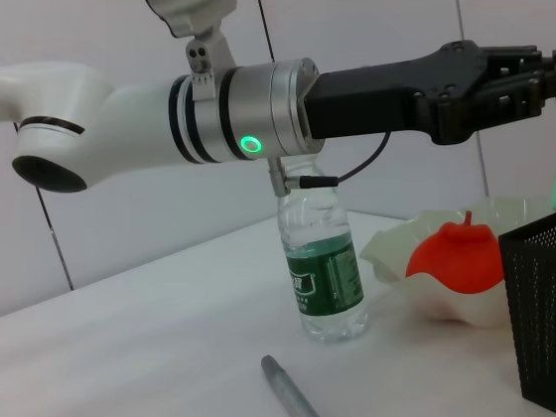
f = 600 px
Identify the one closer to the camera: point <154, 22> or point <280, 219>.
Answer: point <280, 219>
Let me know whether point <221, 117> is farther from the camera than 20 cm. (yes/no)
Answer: Yes.
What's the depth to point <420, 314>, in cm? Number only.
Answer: 53.5
